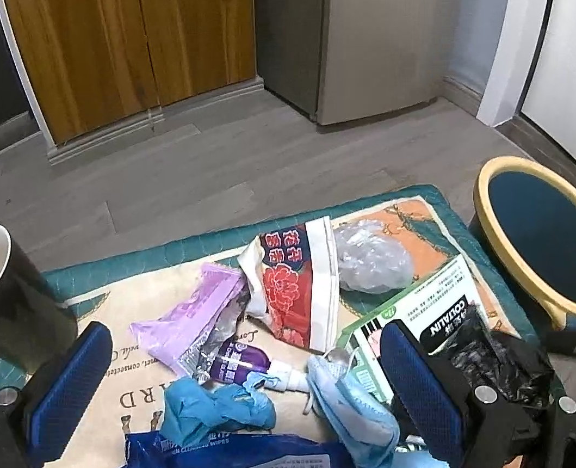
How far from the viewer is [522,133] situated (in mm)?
1020

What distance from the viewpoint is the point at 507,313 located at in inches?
10.61

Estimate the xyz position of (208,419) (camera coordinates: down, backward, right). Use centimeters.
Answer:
(11.1, -17.4, -4.5)

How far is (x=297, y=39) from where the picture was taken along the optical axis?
736 millimetres

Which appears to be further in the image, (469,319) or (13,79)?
(13,79)

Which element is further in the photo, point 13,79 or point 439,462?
point 13,79

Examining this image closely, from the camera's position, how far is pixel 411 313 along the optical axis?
230 mm

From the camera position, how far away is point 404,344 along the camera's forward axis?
0.309 feet

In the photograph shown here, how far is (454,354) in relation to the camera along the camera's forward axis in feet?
0.690

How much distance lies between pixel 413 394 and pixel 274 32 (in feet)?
3.021

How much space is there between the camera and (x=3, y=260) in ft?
0.587

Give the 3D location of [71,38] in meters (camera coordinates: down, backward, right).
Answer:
(-0.434, -0.524, -0.455)

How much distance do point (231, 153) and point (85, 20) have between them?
18.94 inches

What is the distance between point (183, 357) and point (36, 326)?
116 millimetres

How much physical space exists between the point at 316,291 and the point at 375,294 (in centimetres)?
7.4

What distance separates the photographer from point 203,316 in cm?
22.3
